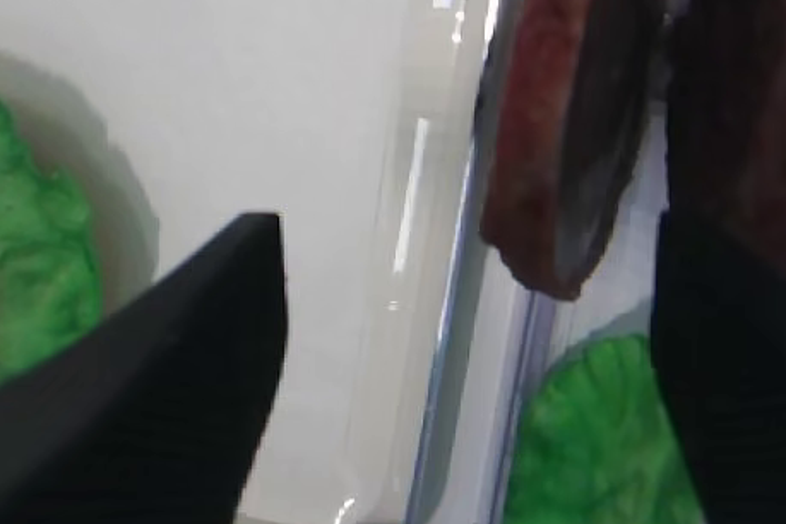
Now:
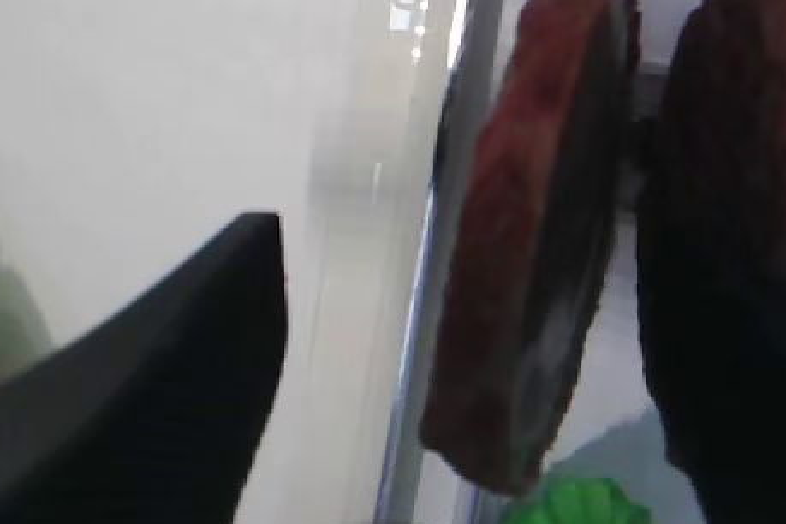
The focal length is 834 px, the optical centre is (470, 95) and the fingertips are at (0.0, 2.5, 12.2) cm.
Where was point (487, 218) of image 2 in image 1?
[535, 42]
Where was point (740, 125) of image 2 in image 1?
out of view
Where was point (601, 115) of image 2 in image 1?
out of view
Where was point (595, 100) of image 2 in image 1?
out of view
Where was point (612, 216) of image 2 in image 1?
[644, 97]
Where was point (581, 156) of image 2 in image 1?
[614, 9]
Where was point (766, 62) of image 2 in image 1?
out of view
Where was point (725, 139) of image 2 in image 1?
[739, 3]
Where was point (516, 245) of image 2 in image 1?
[559, 63]
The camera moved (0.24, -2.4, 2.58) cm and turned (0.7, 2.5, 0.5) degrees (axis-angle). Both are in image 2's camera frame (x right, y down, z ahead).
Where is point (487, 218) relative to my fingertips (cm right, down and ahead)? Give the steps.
Same point in image 1: (535, 42)
Lens distortion: small
Corrected for the turn = (535, 42) rotated by (-0.7, -2.5, -0.5) degrees = (498, 52)
Parallax in y = 52 - 218 = -166 px
Pixels from centre = 52 - 95 = -43 px
Depth = (focal length * move down - pixels from centre * move ahead) / parallax = (834 * (-2.4) - (-43) * 2.58) / (-166) = (-2001.6 - (-110.94)) / (-166) = -1890.66 / (-166) = 11.4 cm
Right of the camera = (x - centre x) * depth / focal length = (487 - 470) * 11.4 / 834 = 0.2 cm
Down from the camera = (y - centre y) * depth / focal length = (218 - 95) * 11.4 / 834 = 1.7 cm
Offset = (right, down, depth) - fingertips = (0.2, 1.7, 11.4) - (0.0, 2.5, 12.2) = (0.2, -0.8, -0.8) cm
Between the fingers? maybe
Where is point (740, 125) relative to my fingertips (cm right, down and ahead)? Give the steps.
Same point in image 1: out of view, so can't triangulate
Depth by eye ~ 13.2 cm
Right of the camera = (x - centre x) * depth / focal length = (740 - 470) * 13.2 / 834 = 4.3 cm
Down from the camera = (y - centre y) * depth / focal length = (125 - 95) * 13.2 / 834 = 0.5 cm
Offset = (right, down, depth) - fingertips = (4.3, 0.5, 13.2) - (0.0, 2.5, 12.2) = (4.3, -2.0, 1.0) cm
Between the fingers? no
